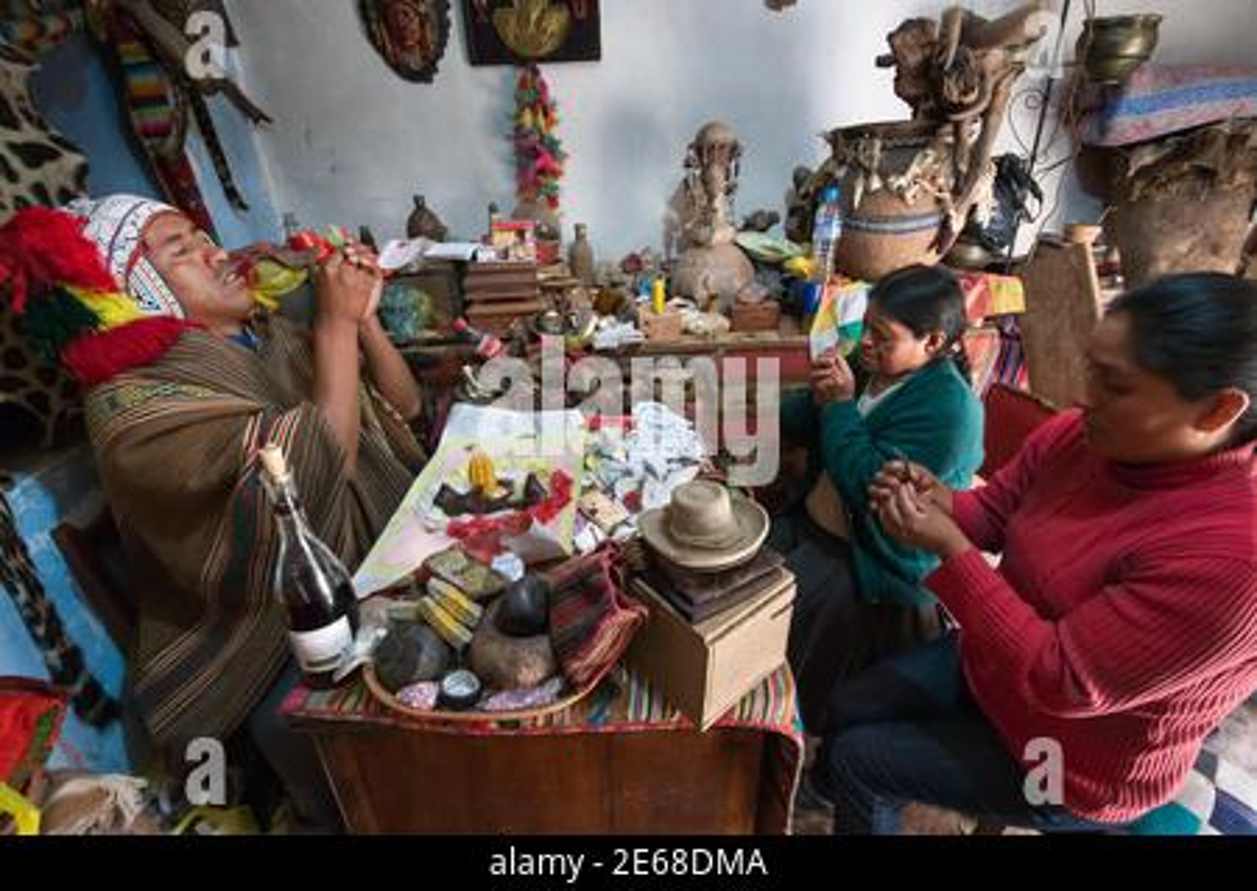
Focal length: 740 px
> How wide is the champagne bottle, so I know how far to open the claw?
Probably around 9.2 cm.
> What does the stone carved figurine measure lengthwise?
Looks like 50.8 cm.
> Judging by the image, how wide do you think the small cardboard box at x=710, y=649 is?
Around 18.2 cm, I'd say.
